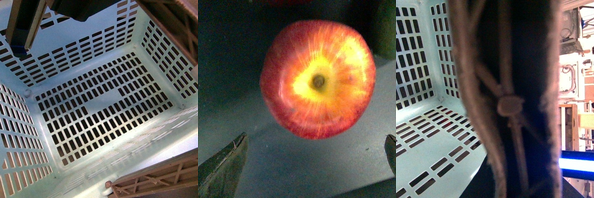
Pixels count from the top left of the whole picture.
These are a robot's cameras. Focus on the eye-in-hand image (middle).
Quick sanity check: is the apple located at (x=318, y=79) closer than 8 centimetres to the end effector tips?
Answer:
Yes
